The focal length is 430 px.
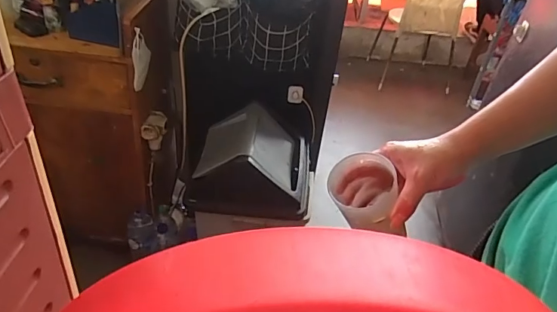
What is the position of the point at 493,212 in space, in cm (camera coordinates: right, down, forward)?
(33.8, 8.7, 69.1)

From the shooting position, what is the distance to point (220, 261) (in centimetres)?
21.5

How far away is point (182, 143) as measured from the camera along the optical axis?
4.795 feet

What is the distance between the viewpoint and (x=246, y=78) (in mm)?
1257

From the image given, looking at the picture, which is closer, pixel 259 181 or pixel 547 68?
pixel 547 68

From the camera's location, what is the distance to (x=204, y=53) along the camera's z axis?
112.4cm

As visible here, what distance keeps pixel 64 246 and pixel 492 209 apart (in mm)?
617

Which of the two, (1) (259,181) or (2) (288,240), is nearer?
(2) (288,240)

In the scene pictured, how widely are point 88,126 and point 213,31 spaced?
1.598 feet

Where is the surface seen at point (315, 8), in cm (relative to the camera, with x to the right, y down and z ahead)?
(9.2, -36.8, 103.7)

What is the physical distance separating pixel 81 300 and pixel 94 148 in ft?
3.785

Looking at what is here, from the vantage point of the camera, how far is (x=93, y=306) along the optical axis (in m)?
0.225

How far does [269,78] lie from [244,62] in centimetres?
13.0

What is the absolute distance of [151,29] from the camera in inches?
51.81

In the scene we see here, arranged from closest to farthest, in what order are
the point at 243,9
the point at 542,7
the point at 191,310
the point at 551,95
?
the point at 191,310 < the point at 551,95 < the point at 243,9 < the point at 542,7

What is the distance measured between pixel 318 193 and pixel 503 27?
1.060 metres

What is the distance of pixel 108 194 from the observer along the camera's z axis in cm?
141.4

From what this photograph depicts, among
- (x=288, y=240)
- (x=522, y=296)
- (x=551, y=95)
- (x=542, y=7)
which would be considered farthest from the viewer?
(x=542, y=7)

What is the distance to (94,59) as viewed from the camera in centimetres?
108.0

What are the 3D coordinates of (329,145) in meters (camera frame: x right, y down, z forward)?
(0.268, -0.062, 2.276)

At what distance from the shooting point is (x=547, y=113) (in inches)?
18.49

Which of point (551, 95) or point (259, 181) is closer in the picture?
point (551, 95)

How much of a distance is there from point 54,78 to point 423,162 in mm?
1007
